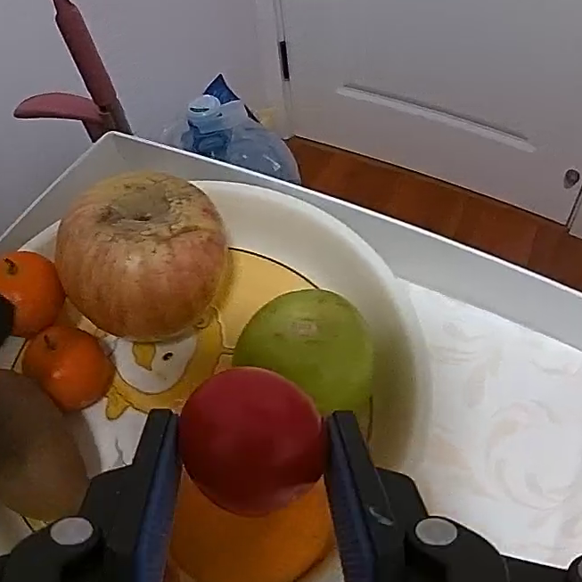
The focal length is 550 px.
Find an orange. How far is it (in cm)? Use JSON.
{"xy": [25, 279], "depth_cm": 21.2}
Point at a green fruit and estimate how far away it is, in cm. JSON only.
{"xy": [307, 335], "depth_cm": 18.0}
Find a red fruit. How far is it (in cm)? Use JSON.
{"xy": [253, 444], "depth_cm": 10.5}
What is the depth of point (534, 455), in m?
0.191
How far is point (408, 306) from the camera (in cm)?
20.4
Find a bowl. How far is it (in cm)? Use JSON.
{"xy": [282, 242], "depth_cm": 24.9}
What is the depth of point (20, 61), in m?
0.696
